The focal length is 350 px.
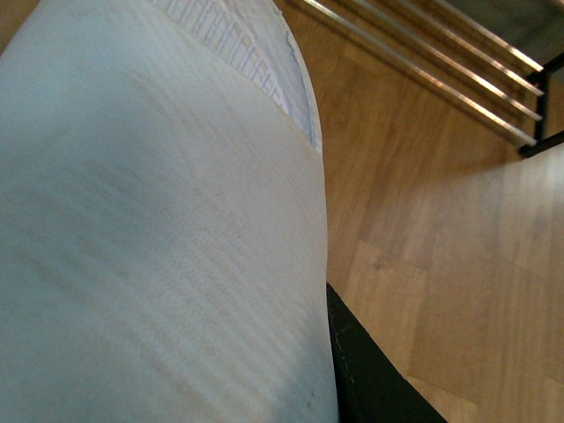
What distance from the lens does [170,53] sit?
7.0cm

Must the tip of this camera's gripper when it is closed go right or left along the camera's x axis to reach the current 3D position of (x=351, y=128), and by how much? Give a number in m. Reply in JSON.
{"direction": "right", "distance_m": 0.092}

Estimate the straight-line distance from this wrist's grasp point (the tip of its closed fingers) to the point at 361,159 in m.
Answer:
0.43

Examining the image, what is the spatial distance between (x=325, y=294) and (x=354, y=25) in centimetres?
57.6

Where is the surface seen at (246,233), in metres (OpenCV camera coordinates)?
(-0.007, 0.003, 0.064)

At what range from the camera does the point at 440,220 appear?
0.52 metres

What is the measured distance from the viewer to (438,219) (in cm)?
52.1

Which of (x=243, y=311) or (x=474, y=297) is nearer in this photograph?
(x=243, y=311)

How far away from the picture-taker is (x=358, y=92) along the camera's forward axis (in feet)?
1.74

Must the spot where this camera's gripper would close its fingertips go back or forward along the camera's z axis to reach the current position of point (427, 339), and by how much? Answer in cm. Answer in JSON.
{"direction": "forward", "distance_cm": 36.2}

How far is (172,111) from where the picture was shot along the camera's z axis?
0.213ft

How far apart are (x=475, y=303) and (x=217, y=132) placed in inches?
21.53

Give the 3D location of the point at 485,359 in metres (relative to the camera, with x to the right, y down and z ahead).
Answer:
(0.283, 0.200, 0.485)

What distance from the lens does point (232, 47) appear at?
0.262 feet

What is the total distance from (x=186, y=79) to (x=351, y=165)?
0.44 meters

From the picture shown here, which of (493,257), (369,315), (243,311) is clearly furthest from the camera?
(493,257)

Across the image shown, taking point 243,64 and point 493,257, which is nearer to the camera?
point 243,64

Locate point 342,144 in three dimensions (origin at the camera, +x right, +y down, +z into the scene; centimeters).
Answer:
(8.5, -10.0, 49.8)

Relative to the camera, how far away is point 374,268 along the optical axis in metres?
0.46

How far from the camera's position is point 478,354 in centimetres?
48.3

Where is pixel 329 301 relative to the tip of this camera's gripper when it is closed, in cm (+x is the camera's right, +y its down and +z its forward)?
(0.2, -0.4, -2.5)

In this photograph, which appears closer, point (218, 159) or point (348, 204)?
point (218, 159)

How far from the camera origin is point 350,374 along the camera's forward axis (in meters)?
0.06

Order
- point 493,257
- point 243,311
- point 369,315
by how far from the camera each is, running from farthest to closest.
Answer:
1. point 493,257
2. point 369,315
3. point 243,311

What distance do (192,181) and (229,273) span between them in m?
0.02

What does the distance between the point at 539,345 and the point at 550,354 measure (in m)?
0.02

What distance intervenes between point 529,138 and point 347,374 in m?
0.70
